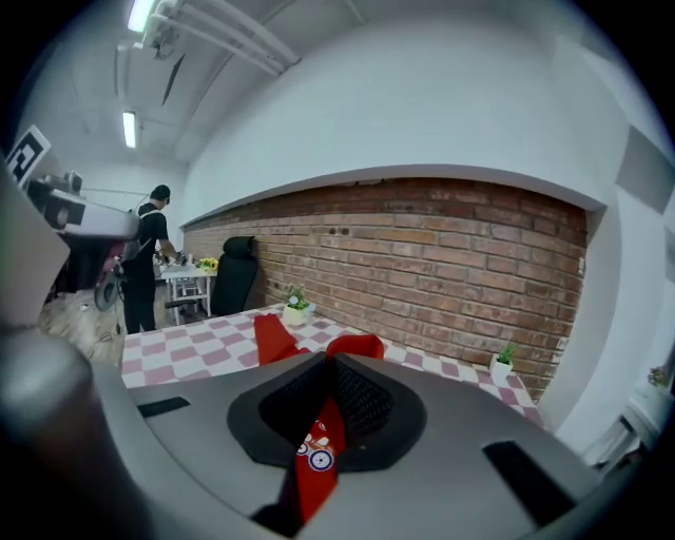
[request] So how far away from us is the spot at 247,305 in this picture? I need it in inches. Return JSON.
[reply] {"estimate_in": 48.5}
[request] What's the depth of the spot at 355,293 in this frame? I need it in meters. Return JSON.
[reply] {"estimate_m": 0.714}
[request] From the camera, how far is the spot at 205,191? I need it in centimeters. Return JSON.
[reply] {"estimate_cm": 156.2}
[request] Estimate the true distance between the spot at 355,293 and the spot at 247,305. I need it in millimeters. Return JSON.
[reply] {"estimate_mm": 981}
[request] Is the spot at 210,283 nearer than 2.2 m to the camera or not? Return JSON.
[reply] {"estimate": true}
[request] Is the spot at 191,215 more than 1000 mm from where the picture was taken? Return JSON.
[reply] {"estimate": true}
